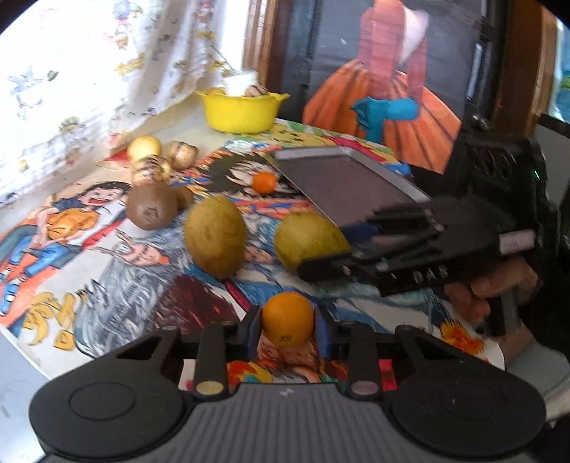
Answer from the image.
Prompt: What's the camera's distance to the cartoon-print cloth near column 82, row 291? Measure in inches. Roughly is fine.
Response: 6 in.

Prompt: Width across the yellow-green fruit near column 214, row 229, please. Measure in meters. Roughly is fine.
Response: 0.05 m.

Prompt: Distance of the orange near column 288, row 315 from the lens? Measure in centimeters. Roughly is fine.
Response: 14 cm.

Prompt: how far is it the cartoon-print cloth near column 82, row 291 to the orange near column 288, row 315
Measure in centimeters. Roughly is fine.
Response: 16 cm.

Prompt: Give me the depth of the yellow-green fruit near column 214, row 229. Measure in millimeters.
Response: 192 mm.

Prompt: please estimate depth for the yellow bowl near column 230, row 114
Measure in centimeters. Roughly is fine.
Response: 52 cm.

